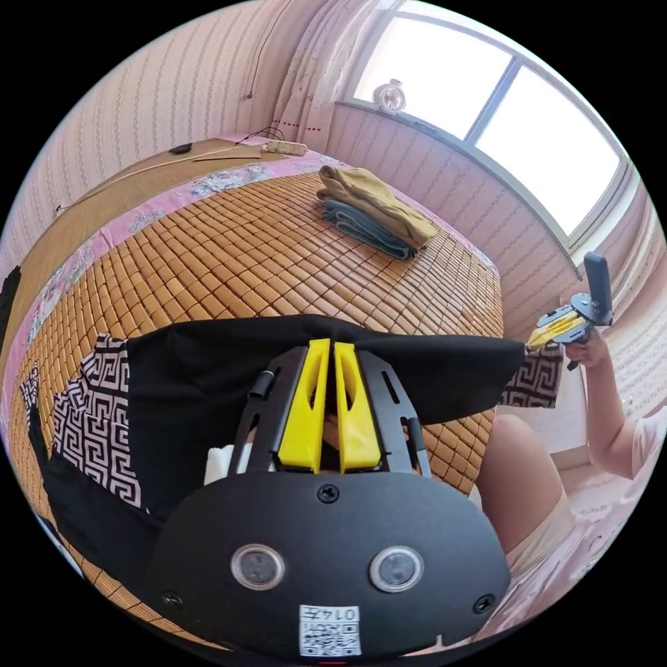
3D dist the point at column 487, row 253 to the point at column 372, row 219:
1.15 m
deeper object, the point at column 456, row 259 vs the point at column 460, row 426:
the point at column 456, row 259
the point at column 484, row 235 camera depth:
0.94 m
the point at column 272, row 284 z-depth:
0.28 m
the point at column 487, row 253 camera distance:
0.99 m
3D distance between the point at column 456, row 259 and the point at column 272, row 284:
0.56 m
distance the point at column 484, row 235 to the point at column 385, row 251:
1.10 m
